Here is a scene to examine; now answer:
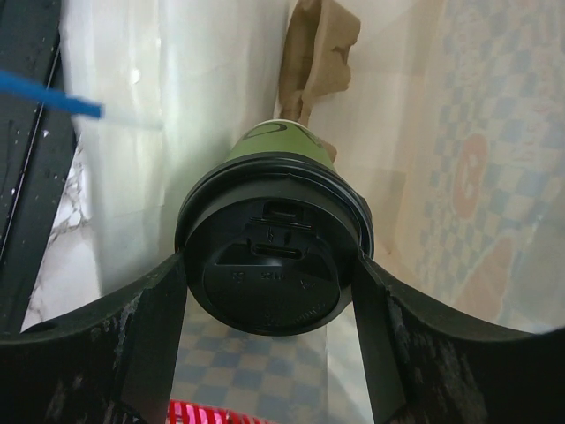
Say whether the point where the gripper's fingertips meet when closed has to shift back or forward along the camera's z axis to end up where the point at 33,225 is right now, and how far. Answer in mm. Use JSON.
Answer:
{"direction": "forward", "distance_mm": 195}

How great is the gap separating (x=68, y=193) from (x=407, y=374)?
0.367 metres

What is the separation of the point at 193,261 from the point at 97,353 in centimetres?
6.6

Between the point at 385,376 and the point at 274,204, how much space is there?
0.218 ft

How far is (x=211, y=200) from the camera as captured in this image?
13.5 cm

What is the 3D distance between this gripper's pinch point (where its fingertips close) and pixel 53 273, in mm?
327

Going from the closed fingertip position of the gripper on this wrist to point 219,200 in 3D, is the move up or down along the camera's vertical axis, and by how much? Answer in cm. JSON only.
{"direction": "up", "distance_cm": 2.4}

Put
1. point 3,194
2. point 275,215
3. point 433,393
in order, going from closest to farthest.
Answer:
point 433,393
point 275,215
point 3,194

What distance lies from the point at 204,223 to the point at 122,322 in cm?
5.2

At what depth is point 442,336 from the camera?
2.36 inches

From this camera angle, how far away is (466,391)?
0.056m

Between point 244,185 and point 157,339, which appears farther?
point 244,185

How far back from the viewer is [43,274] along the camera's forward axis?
0.362 metres

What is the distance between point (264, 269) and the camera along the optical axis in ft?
0.439

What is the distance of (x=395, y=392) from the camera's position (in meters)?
0.084

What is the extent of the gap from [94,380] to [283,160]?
9.2 centimetres

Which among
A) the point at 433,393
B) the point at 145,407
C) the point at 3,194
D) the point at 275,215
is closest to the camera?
the point at 433,393

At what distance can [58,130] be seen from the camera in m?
0.324

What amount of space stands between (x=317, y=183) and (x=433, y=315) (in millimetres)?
69

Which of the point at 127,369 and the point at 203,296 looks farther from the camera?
the point at 203,296

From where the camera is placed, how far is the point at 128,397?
0.274 feet

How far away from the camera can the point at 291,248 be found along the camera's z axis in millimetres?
131

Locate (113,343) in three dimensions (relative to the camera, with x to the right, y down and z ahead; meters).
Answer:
(-0.038, 0.029, 0.076)

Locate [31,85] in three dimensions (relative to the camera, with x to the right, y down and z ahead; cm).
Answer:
(-22.3, -11.3, 30.1)

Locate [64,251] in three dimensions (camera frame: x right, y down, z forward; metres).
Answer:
(-0.233, 0.039, 0.362)

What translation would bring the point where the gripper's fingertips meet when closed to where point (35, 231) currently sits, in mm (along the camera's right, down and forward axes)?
(-246, -1, 198)

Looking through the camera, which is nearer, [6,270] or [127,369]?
[127,369]
